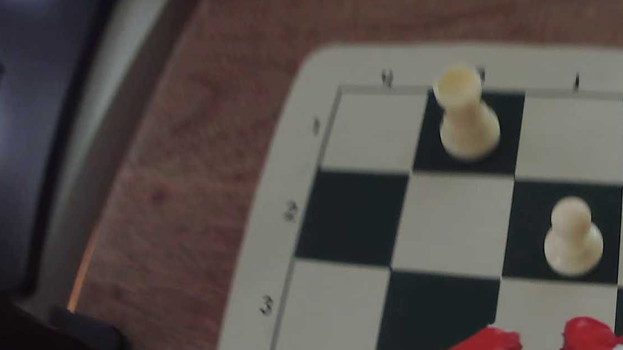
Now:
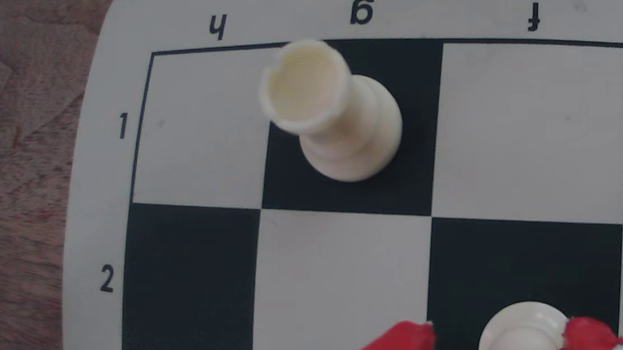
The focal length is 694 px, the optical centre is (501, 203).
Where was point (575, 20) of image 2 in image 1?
[600, 85]
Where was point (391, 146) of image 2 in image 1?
[493, 143]
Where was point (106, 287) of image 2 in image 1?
[288, 218]
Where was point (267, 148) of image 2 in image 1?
[417, 142]
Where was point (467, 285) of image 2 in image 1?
[532, 214]
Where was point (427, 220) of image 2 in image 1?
[511, 182]
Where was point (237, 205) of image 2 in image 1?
[394, 172]
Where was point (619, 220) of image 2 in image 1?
[620, 183]
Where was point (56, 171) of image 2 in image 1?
[253, 151]
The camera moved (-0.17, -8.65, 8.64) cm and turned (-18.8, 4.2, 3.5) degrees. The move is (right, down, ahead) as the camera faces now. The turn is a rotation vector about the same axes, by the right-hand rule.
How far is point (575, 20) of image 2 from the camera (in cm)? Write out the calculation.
Same point in image 1: (600, 85)
Lens distortion: too large to triangulate
Depth by eye ~ 13.9 cm
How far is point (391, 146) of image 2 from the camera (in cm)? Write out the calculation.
Same point in image 1: (493, 143)
Lens distortion: small
Without the rotation = (493, 143) rotated by (18.8, -4.2, -3.5) degrees = (427, -101)
Parallax in y = -101 - 146 = -247 px
Pixels from centre = -101 - 203 = -304 px
Depth = (focal length * move down - pixels from centre * move ahead) / parallax = (694 * (-8.65) - (-304) * 8.64) / (-247) = (-6003.1 - (-2626.56)) / (-247) = -3376.54 / (-247) = 13.7 cm
